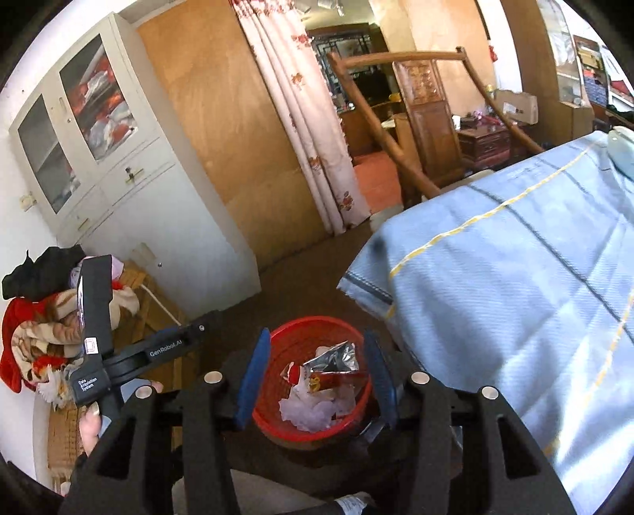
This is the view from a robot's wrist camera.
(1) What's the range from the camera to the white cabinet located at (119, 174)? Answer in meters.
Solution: Around 0.729 meters.
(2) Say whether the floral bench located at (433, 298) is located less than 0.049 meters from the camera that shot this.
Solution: I can't see the floral bench here.
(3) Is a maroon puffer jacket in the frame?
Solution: Nope.
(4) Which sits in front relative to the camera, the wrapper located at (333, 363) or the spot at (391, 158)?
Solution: The wrapper located at (333, 363).
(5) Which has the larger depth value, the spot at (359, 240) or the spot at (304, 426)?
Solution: The spot at (359, 240).
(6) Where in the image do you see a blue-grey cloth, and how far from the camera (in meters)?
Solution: (515, 285), 0.119 meters
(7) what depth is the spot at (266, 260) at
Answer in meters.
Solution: Around 1.714 meters.
